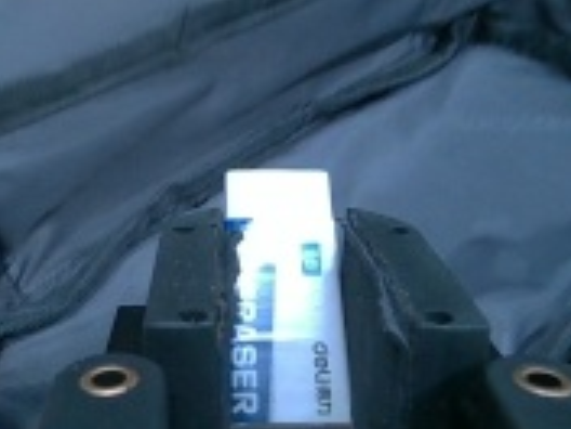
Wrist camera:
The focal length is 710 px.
1. Tell me whether the surface at column 355, row 34 is closer to the camera than the surface at column 193, row 47.
No.
2. The surface at column 108, row 401 further away than the surface at column 361, row 99?
No.
3. Compute the depth of the surface at column 300, row 27 in camera coordinates. Report lengths in inches. Leave out the unit.
7.6
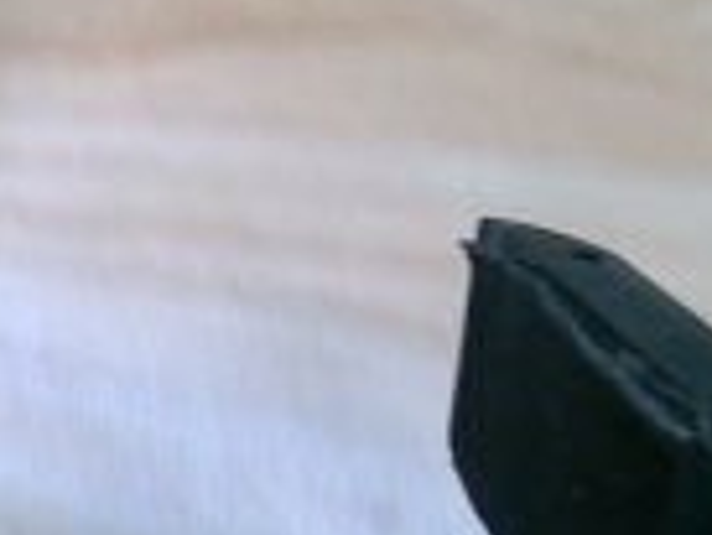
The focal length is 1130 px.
4. Tell me whether the surface at column 283, row 132 is closer to the camera than the surface at column 621, row 485.
No.
5. Compute the depth of the surface at column 496, row 18 in camera coordinates. Report lengths in inches. Leave out the unit.
7.1
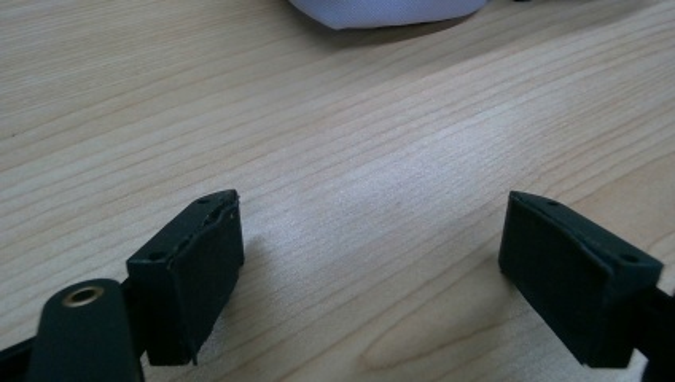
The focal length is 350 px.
6. Tell me whether the surface at column 507, row 328 is closer to the camera than the surface at column 45, row 190.
Yes.
7. Compute the depth of the surface at column 293, row 166 in camera coordinates. Report lengths in inches. Leave out the unit.
4.7
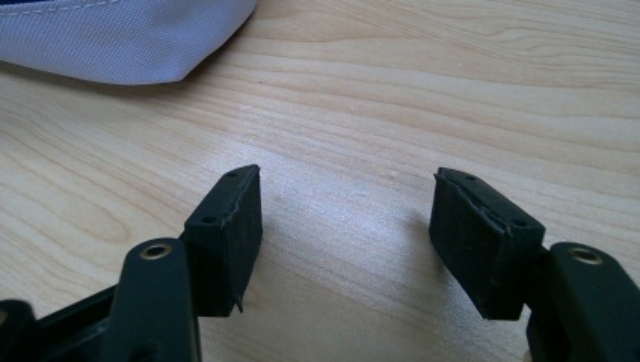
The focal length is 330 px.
8. Compute the depth of the surface at column 518, row 112 in camera coordinates. Report lengths in inches. Leave out the unit.
5.2
